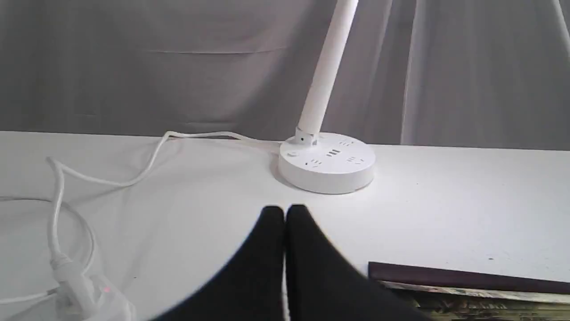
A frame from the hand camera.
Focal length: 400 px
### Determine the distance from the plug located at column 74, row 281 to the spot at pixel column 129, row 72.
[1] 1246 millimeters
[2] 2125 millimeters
1

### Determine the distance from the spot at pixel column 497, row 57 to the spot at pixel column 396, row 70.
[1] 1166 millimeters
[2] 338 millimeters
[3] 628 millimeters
2

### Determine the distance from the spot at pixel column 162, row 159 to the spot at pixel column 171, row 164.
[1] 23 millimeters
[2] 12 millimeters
1

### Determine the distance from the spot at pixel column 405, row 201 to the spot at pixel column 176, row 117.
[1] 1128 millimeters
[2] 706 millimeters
1

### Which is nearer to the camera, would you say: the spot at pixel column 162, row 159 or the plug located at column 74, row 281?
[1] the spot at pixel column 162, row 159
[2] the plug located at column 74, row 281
2

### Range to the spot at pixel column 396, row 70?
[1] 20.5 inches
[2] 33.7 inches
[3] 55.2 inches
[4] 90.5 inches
3

